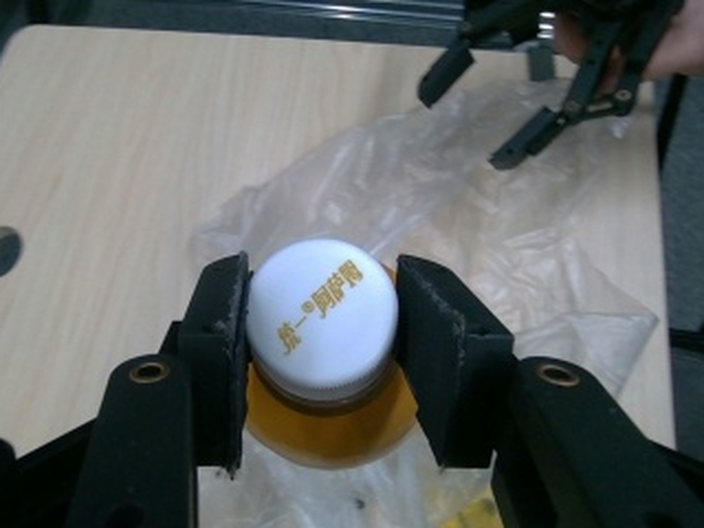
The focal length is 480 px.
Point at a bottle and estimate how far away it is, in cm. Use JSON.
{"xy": [328, 392], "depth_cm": 9.0}
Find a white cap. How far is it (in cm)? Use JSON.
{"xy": [322, 320], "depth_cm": 9.1}
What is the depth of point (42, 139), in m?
0.443
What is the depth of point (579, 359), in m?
0.272
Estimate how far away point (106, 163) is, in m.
0.424
